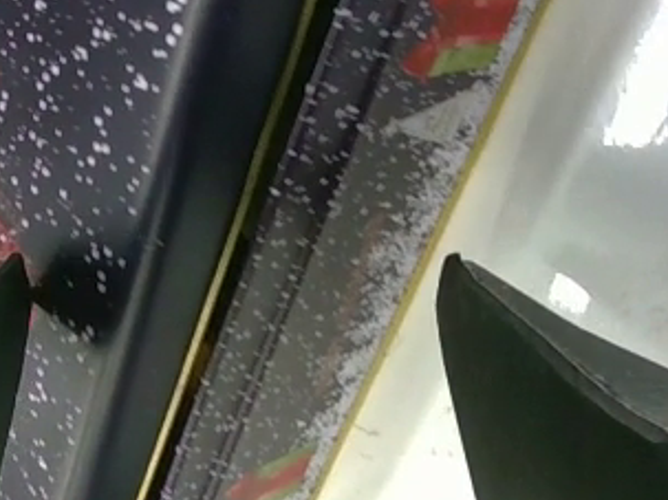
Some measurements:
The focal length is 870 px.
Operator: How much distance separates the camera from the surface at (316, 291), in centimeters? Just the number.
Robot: 15.2
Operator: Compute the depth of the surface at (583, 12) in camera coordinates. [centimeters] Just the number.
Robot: 15.1
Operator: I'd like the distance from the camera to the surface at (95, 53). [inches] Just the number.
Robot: 5.0
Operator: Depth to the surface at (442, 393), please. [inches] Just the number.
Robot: 7.4
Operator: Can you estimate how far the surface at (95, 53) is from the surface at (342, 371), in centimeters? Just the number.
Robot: 8.3
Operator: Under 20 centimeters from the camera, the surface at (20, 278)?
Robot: yes
